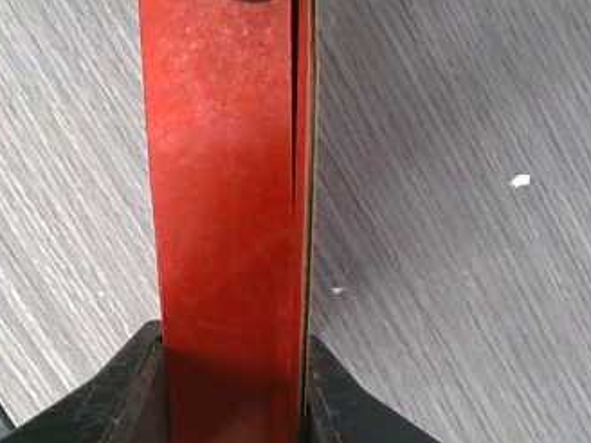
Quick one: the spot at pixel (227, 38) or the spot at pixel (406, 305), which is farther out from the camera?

spot at pixel (406, 305)

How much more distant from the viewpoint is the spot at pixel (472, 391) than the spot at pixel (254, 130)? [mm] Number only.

114

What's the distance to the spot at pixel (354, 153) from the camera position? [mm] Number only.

210

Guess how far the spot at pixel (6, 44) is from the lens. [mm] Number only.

213

